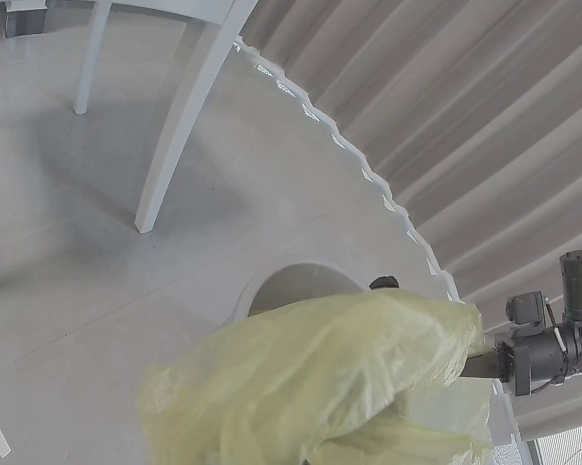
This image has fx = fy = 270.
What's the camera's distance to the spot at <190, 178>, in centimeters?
It's 60.7 centimeters away.
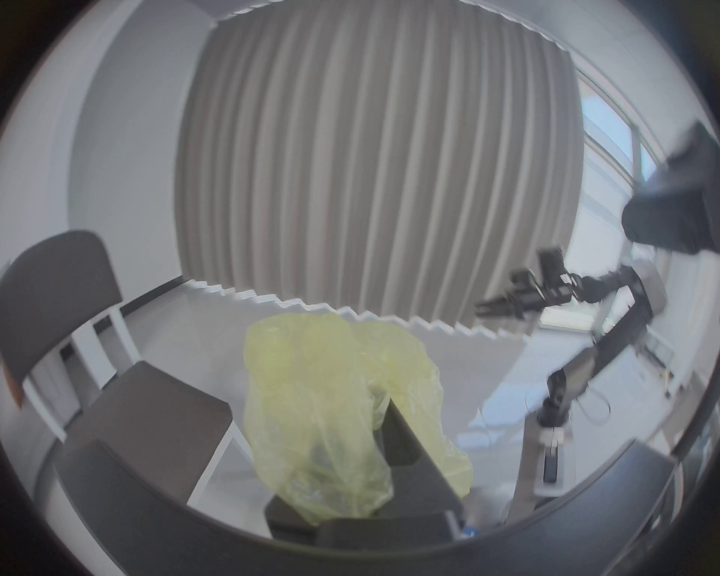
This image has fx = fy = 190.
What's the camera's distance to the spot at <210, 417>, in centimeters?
It's 27.6 centimeters away.
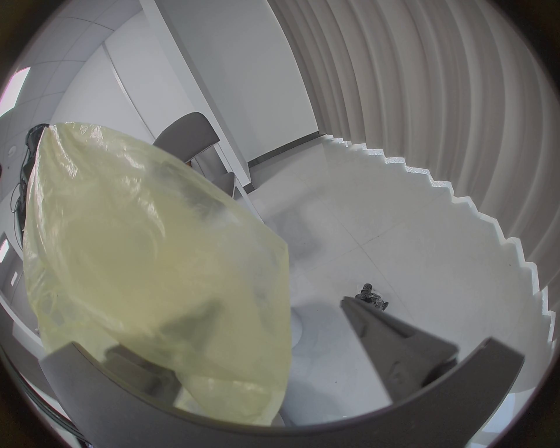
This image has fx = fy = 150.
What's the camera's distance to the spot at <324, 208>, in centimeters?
It's 93.6 centimeters away.
